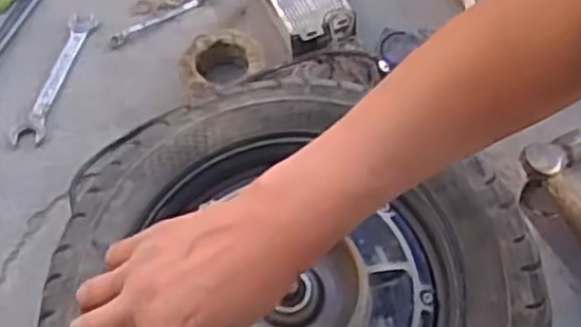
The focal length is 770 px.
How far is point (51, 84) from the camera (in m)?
0.913
